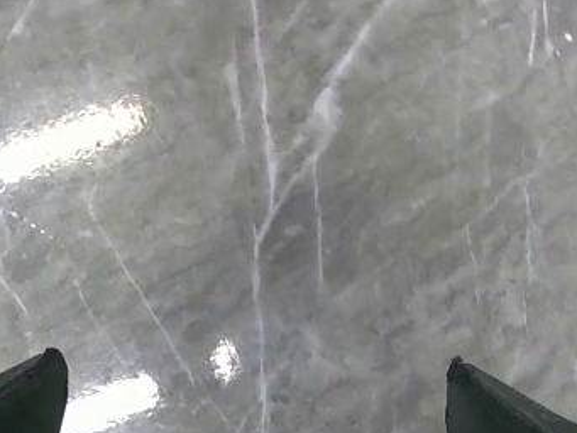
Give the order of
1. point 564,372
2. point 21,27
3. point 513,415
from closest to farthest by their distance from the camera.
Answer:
point 513,415, point 21,27, point 564,372

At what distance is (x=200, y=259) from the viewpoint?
0.30 meters

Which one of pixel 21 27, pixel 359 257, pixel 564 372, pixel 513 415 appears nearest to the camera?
pixel 513 415

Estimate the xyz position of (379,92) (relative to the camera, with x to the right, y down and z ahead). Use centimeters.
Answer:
(4.1, -5.5, 30.7)

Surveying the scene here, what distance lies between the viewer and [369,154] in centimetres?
30.7

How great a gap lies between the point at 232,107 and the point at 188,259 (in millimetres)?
69

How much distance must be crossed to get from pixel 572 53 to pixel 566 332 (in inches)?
5.29

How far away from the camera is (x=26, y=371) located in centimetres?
12.7

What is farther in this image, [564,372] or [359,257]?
[564,372]

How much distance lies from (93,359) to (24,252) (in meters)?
0.06

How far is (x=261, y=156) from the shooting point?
299 millimetres

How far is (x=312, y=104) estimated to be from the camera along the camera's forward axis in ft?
0.99

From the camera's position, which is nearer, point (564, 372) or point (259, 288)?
point (259, 288)

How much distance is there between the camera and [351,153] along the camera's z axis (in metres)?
0.31

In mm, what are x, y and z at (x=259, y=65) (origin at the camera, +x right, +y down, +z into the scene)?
(-13, -65, 297)

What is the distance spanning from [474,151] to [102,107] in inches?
6.66

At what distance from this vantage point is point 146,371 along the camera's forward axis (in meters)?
0.29

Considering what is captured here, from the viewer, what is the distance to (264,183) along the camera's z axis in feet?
0.98

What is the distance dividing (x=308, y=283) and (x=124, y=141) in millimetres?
103

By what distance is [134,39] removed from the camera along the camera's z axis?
11.33 inches

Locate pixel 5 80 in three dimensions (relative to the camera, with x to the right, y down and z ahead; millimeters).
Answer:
(-117, -56, 279)

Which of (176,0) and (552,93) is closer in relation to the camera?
(176,0)

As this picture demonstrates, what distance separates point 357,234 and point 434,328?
6.0 cm
